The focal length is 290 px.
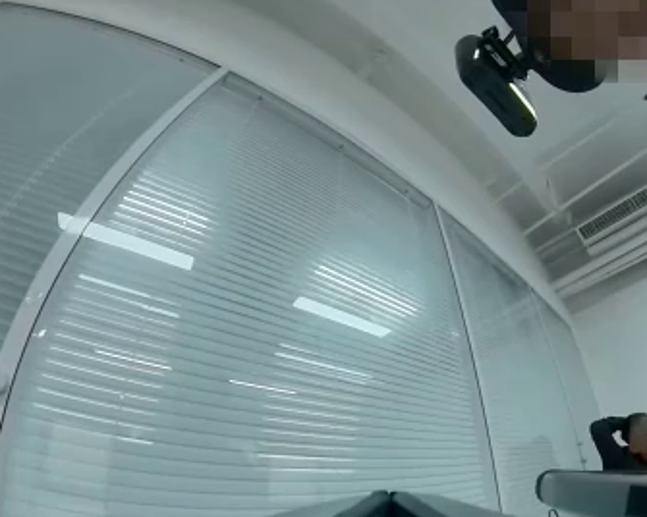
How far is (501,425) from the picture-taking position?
73.1 centimetres

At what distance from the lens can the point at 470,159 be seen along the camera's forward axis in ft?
7.904

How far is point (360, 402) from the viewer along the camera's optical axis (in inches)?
21.84

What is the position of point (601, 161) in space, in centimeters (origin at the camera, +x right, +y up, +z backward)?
(243.2, 110.5, -201.6)

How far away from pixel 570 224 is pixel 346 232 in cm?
294.4

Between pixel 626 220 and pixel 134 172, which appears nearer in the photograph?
pixel 134 172

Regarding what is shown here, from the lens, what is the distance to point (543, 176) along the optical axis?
2.228 meters

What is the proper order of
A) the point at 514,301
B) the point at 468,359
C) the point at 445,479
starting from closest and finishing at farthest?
1. the point at 445,479
2. the point at 468,359
3. the point at 514,301

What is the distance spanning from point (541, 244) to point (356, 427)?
3.176 meters

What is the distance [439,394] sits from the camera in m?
0.687

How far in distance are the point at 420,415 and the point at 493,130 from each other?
2.277 meters

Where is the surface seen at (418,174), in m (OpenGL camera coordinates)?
(0.474, 0.454, -1.505)

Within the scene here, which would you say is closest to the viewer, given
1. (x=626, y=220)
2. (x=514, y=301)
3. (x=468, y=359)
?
(x=468, y=359)

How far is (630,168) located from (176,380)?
361.5cm

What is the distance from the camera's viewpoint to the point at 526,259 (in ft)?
6.956

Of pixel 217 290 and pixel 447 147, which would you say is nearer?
pixel 217 290

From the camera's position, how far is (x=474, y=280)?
123.1 cm

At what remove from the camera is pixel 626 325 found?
70.55 inches

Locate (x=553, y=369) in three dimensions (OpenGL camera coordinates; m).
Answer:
(1.344, -0.585, -1.285)

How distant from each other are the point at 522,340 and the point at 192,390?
1455 millimetres

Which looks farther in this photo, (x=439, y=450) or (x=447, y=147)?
(x=447, y=147)

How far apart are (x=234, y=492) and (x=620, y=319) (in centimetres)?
331.9

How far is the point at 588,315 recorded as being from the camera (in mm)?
2179
